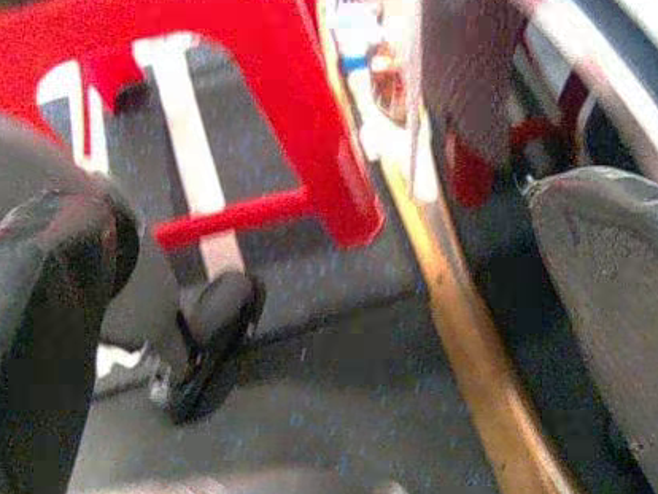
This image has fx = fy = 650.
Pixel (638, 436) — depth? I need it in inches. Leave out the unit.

3.4

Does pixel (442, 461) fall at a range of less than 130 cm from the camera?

yes

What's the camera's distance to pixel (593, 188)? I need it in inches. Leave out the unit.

3.5

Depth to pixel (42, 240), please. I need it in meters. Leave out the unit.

0.072

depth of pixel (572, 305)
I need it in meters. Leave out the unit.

0.099

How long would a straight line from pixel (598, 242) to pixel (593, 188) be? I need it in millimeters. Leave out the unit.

7

